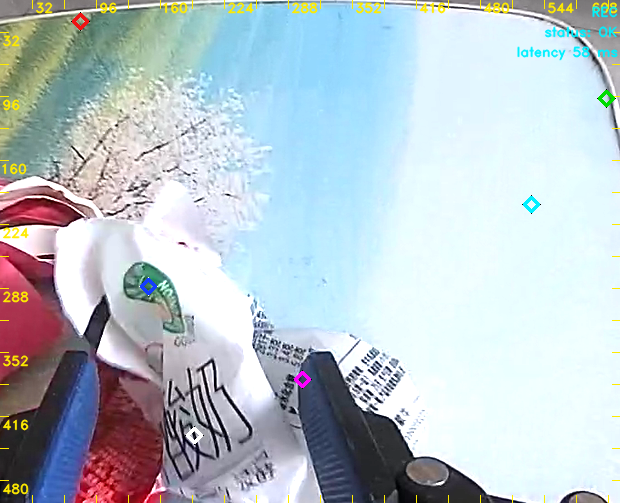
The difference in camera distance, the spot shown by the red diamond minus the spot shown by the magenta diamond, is 14 centimeters.
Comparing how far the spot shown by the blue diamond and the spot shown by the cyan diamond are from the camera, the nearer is the spot shown by the blue diamond.
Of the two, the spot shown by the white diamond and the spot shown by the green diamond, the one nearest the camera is the spot shown by the white diamond.
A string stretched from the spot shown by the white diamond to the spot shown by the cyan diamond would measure 13 centimeters.
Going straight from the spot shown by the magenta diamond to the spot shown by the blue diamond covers 4 centimeters.
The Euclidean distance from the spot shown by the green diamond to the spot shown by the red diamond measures 26 centimeters.
